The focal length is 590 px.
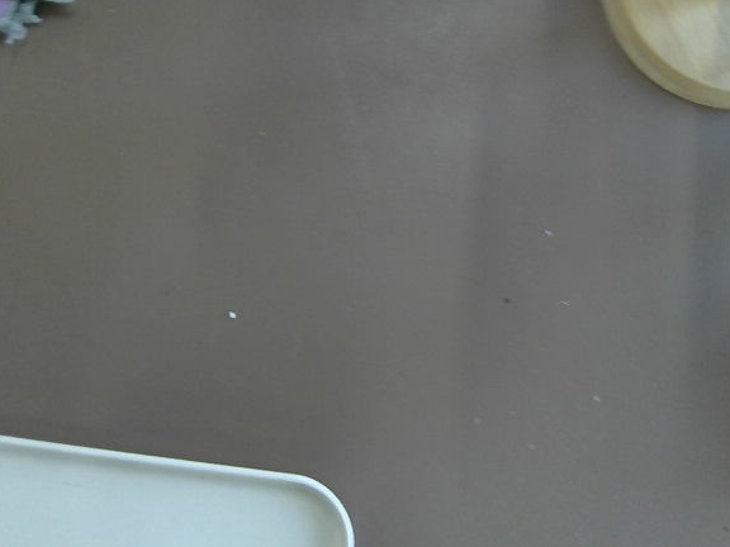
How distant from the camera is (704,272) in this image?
0.32 metres

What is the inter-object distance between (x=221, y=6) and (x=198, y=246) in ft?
0.45

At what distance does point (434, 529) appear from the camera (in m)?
0.31

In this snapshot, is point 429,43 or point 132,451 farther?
point 429,43

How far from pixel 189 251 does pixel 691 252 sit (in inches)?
10.79

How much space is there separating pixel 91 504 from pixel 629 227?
0.32m

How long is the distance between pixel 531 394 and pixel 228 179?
202 mm

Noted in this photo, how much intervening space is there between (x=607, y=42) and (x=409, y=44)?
111mm

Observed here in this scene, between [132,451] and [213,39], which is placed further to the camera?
[213,39]

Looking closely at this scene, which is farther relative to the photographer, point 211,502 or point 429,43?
point 429,43

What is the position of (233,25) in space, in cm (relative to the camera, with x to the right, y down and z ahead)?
(-7.5, -14.1, 33.3)

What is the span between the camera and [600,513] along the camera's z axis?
1.012 ft

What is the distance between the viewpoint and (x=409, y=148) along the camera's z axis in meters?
0.33

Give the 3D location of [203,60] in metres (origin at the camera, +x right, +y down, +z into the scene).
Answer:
(-0.091, -0.121, 0.331)

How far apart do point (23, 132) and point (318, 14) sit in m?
0.18

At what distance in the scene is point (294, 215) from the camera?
12.70 inches

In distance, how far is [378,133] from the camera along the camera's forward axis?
0.33 m

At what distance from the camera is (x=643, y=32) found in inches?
12.80

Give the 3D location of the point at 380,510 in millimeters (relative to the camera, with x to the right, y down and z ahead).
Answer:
(8, 125, 308)

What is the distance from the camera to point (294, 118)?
12.90 inches

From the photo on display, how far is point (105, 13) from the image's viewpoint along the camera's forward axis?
333 millimetres
